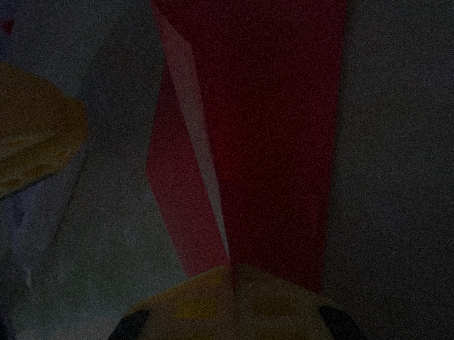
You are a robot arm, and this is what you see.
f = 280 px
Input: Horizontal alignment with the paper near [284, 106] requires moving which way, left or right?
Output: right
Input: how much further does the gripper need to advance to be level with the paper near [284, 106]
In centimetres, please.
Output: 2.8
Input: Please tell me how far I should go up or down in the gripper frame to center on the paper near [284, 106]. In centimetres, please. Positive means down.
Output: -5.2
